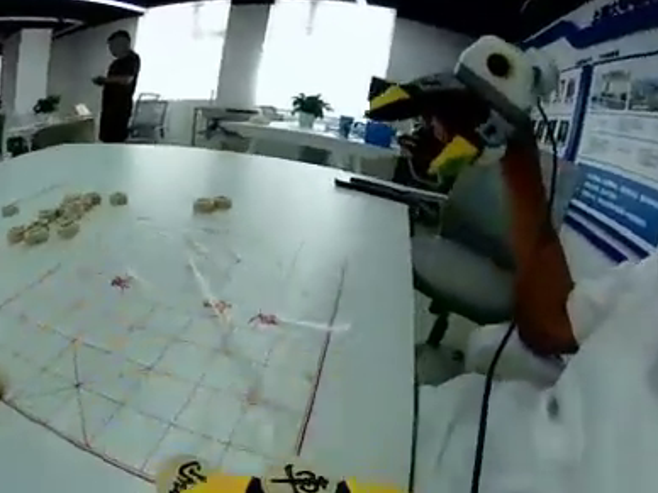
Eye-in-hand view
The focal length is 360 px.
**Say how much deeper the spot at (x=538, y=343) sits than the spot at (x=19, y=365). Round it. Reply in plain English.**
Something like 0.25 m.

**Estimate the true distance between the spot at (x=438, y=426) and the spot at (x=538, y=343). Round it. Reply in plain English.**
It's about 0.24 m.

**depth from camera for the spot at (x=253, y=33)
Round it. Reply in plain English.**
The spot at (x=253, y=33) sits about 4.38 m away.

